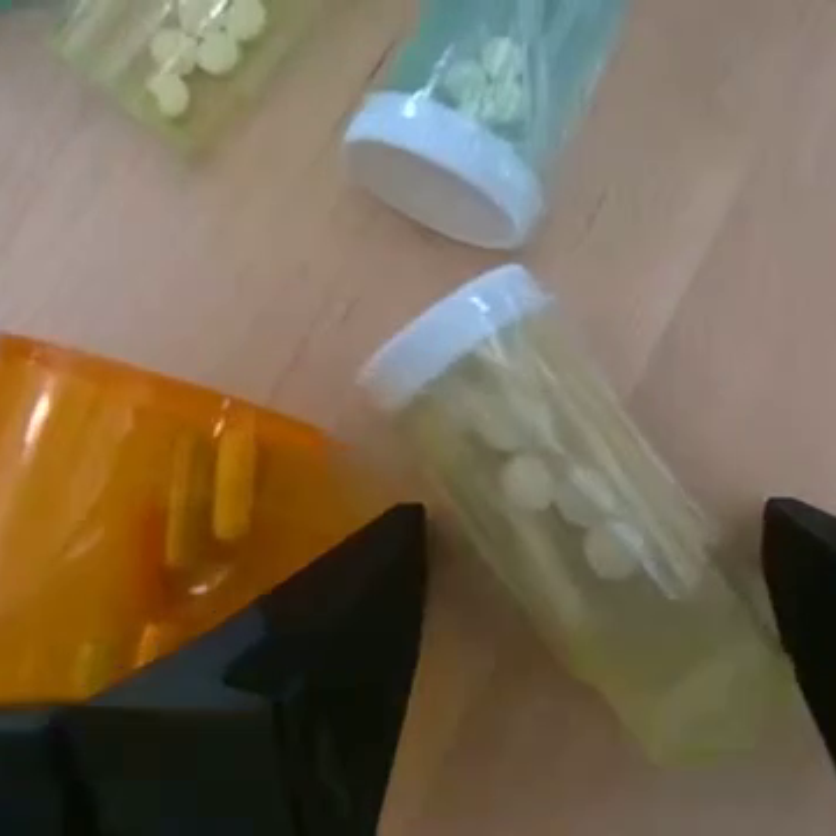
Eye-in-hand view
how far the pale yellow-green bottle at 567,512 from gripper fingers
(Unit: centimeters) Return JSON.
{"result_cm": 2}
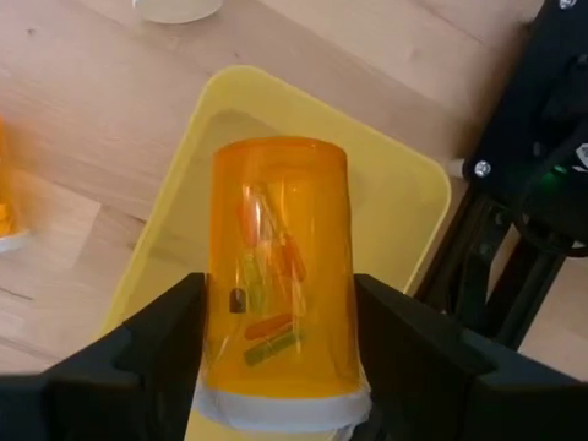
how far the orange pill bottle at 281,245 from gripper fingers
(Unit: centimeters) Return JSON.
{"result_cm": 2}
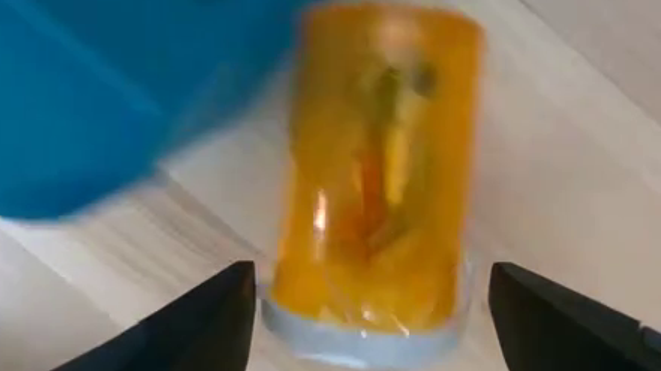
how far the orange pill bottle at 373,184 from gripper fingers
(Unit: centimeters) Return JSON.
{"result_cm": 3}
